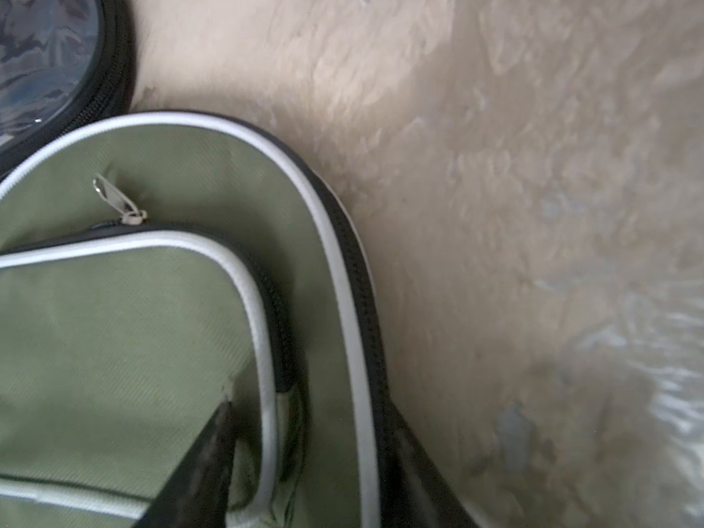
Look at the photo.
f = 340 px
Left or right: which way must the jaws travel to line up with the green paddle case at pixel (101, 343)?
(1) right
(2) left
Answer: 2
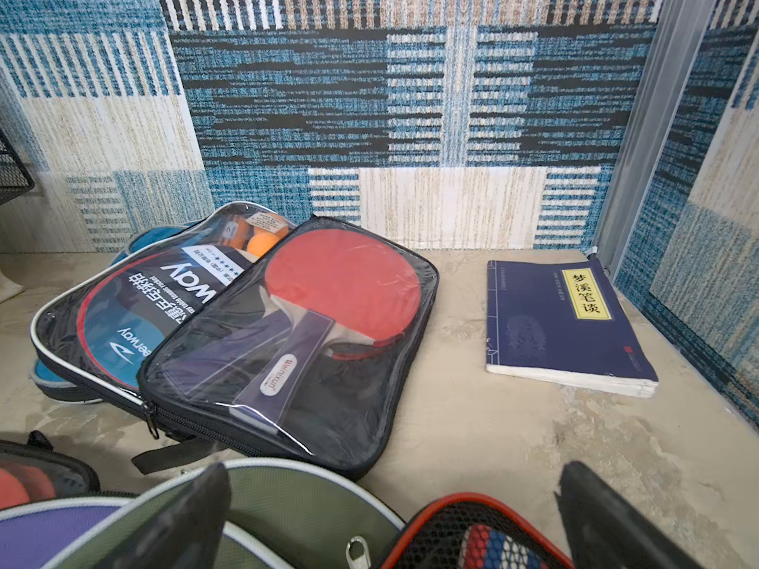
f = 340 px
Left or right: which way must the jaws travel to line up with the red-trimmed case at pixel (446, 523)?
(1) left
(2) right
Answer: 2
